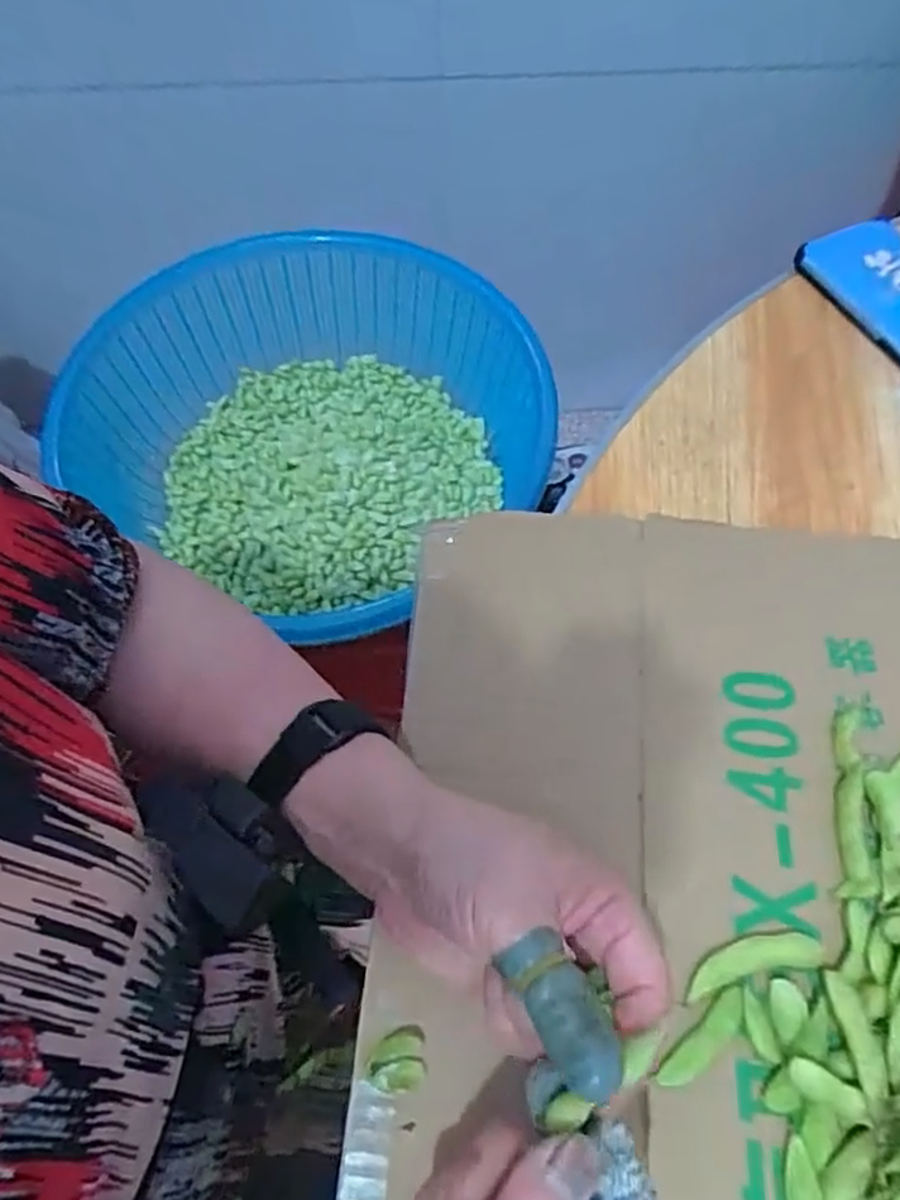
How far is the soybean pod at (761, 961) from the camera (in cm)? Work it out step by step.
Edge pixels: (686, 990), (824, 951)
Real size ≈ 6.0 cm
Apparent size = √((824 − 686)² + (990 − 951)²) = 143 px
Focal length ≈ 780 px
Depth = focal length × real size ÷ apparent size = 780 × 6.0 ÷ 143 = 32.7 cm
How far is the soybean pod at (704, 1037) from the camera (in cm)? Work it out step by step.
Edge pixels: (742, 989), (662, 1087)
Real size ≈ 5.1 cm
Apparent size = √((742 − 662)² + (1087 − 989)²) = 127 px
Depth = focal length × real size ÷ apparent size = 780 × 5.1 ÷ 127 = 31.3 cm
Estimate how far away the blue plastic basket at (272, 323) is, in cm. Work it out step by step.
Edge pixels: (43, 440), (557, 440)
Real size ≈ 46.9 cm
Apparent size = 557 − 43 = 514 px
Depth = focal length × real size ÷ apparent size = 780 × 46.9 ÷ 514 = 71.2 cm
